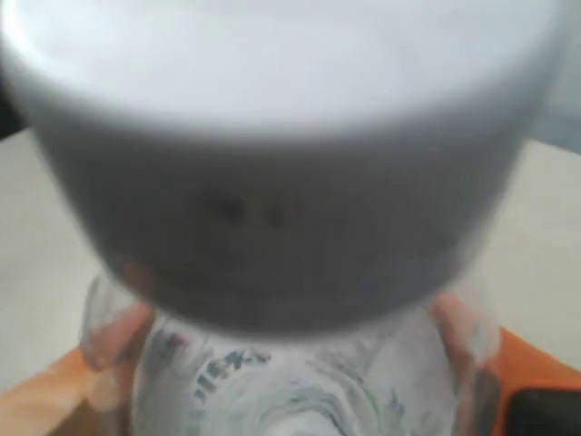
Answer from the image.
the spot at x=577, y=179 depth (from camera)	0.52 metres
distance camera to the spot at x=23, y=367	0.42 metres
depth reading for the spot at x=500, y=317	0.40 metres
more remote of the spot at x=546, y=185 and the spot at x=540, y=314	The spot at x=546, y=185
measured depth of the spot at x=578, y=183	0.51 metres
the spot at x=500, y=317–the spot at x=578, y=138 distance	0.31 metres
